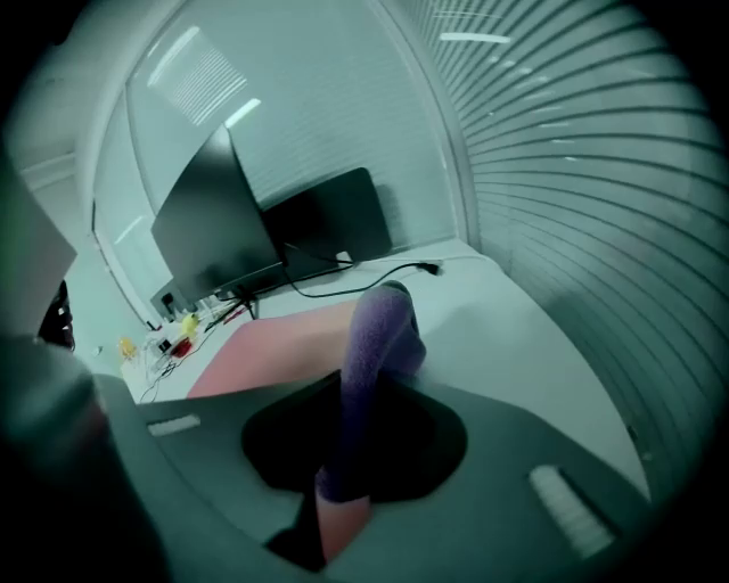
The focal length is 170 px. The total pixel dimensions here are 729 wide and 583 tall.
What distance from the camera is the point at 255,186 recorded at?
0.499 meters

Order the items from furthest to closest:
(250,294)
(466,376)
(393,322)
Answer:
1. (250,294)
2. (466,376)
3. (393,322)

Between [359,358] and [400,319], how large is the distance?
0.032 metres

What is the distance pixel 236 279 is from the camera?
0.443 m

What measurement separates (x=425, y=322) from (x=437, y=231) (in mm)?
363

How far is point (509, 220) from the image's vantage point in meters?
0.296

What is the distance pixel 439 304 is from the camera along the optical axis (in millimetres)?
281

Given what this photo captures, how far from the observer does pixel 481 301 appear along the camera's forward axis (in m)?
0.249

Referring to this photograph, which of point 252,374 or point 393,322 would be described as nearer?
point 393,322

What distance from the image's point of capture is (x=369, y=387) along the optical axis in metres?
0.088

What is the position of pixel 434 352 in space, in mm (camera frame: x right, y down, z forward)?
(94, 86, 209)

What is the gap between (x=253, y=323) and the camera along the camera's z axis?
0.436 metres

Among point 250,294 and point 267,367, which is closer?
point 267,367

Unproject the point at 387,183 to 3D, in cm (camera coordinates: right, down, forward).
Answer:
(7.3, -29.8, 45.3)

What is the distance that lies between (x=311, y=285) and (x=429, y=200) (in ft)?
1.461

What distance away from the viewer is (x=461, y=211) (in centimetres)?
44.8

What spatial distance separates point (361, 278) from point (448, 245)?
269mm

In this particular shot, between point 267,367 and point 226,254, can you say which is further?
point 226,254

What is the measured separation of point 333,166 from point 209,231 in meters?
0.401

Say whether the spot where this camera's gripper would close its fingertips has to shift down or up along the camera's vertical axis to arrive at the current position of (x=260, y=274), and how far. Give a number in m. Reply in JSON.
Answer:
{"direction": "up", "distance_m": 0.085}

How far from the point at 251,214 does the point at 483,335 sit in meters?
0.491

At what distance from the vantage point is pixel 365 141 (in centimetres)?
39.4

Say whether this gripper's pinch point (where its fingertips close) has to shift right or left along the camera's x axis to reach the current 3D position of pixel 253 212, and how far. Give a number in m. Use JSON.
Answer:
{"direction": "left", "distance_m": 0.237}

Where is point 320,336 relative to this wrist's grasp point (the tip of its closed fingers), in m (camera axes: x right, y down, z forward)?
(-0.071, 0.038, 0.201)

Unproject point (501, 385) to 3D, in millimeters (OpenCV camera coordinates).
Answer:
(149, 105, 140)

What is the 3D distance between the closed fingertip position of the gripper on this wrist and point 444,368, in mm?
139

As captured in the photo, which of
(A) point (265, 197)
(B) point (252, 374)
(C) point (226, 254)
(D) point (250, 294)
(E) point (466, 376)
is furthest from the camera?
(D) point (250, 294)
